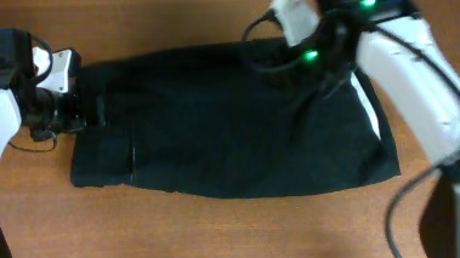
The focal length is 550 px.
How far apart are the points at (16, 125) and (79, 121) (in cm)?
16.6
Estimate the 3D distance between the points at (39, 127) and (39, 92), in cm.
4.9
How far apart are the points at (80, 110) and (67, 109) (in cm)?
2.0
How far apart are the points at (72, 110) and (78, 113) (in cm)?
1.2
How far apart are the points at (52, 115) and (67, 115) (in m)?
0.031
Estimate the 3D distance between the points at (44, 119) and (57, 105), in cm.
3.0
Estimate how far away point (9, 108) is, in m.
0.617
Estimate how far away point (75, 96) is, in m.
0.802
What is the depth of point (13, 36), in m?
0.726
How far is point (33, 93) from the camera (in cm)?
70.0
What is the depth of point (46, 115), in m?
0.760
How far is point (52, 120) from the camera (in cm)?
77.5
